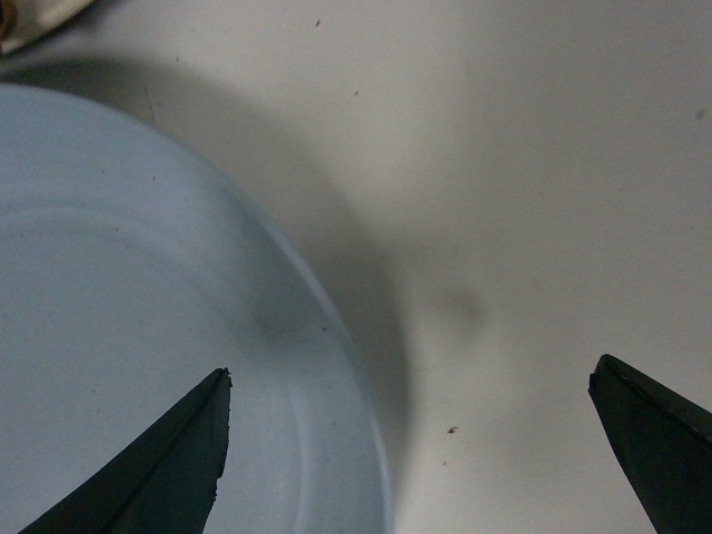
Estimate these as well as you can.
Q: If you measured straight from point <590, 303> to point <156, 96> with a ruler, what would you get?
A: Around 14.7 cm
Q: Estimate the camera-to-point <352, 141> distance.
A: Around 13.5 cm
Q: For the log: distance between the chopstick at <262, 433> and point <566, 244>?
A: Chopstick not found
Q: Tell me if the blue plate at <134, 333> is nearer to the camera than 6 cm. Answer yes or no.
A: No
